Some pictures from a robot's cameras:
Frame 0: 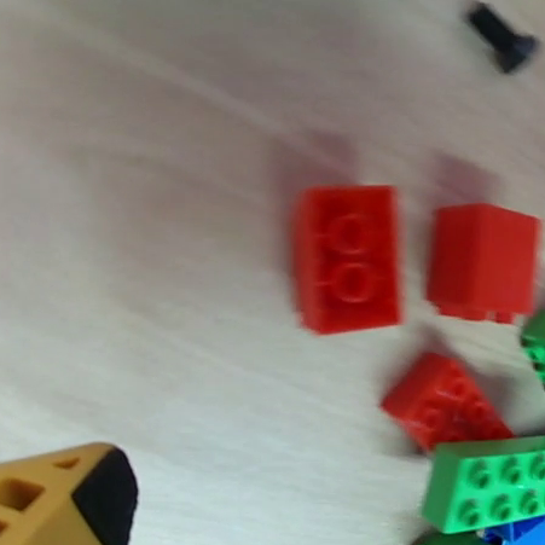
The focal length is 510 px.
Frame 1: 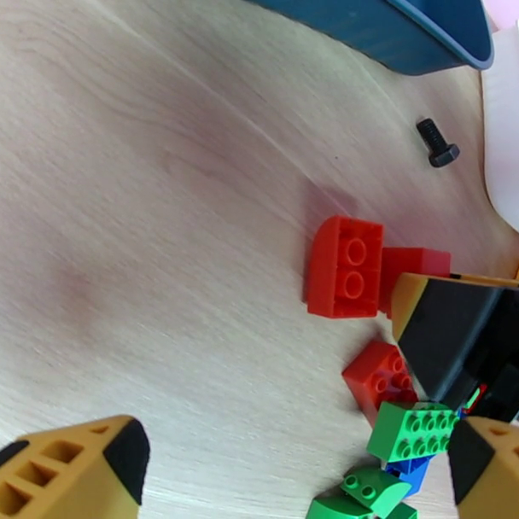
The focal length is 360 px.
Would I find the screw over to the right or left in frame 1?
right
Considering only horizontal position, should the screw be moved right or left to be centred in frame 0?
left
